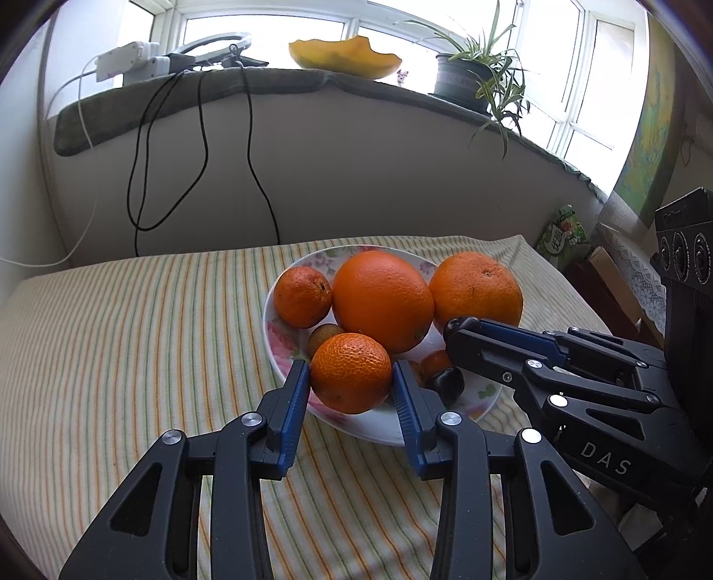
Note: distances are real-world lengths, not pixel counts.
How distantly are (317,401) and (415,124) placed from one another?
42.8 cm

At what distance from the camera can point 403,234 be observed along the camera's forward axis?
1.737 ft

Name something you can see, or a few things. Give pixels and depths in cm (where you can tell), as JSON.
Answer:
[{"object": "flowered plate", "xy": [379, 431], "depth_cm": 13.0}, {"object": "small mandarin", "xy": [351, 373], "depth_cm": 10.7}, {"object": "small brown fruit", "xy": [324, 337]}]

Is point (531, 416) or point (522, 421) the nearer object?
point (531, 416)

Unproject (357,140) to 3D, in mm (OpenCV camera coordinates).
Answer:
(8, -236, 368)

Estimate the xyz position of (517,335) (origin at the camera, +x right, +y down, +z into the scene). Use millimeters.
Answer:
(90, 21, 128)

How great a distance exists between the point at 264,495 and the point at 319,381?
8.2cm

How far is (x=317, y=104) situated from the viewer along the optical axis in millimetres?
311

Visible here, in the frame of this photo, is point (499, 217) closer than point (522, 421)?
No

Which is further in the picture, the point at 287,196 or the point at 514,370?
the point at 287,196

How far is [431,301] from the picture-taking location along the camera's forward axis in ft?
0.559

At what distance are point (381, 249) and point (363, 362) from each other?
16.1 centimetres

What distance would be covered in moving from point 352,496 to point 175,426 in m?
0.115

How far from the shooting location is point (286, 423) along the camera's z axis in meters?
0.079

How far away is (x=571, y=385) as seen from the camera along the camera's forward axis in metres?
0.073

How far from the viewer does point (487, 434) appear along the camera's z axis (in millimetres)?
74

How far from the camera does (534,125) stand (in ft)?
4.040

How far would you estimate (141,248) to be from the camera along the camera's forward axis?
0.333 m
